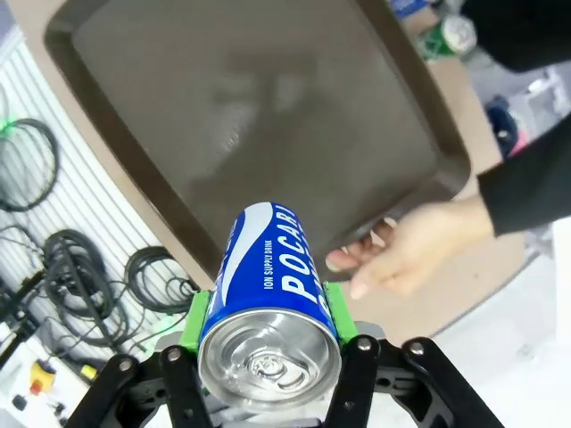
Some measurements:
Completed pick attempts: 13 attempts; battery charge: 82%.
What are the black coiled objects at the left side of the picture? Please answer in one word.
Cables

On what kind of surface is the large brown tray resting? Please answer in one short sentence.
The large brown tray is resting on a tan surface.

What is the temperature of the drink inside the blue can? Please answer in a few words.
Cannot be determined from the photo.

I want to know how far the can @ (x=272, y=285) is from the camera. Answer in mm.
112 millimeters

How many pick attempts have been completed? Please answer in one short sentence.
A total of 13 attempts have been completed.

how much farther is pixel (x=72, y=201) compared to pixel (x=305, y=295)
Answer in mm.
514 millimeters

Give me the range from the camera to pixel (x=529, y=283). Answer in mm.
1576 millimeters

